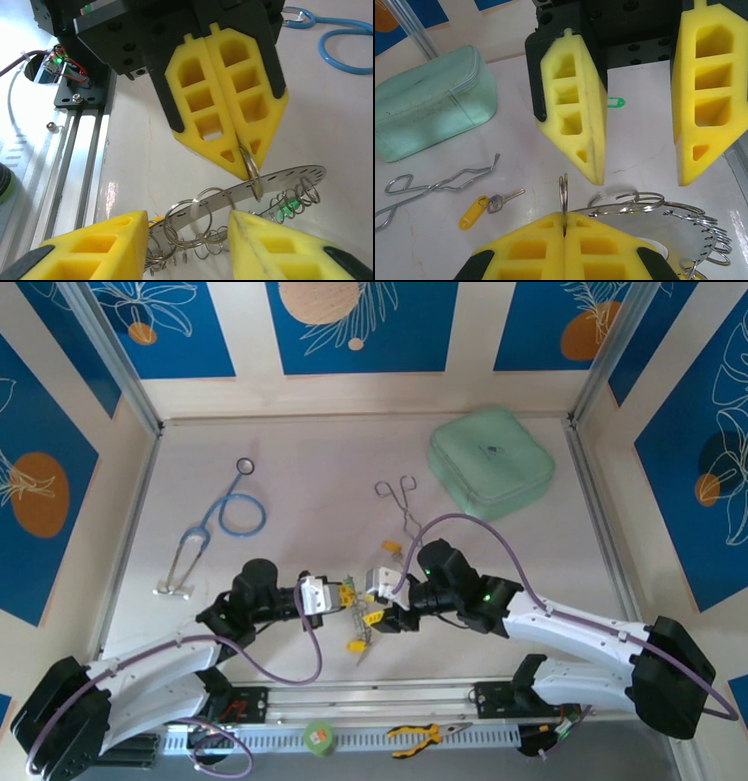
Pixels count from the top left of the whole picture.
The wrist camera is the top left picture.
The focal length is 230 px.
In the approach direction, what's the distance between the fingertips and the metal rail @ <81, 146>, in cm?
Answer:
Roughly 18.2 cm.
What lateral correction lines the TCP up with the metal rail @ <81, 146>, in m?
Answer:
Should be 0.133 m left.
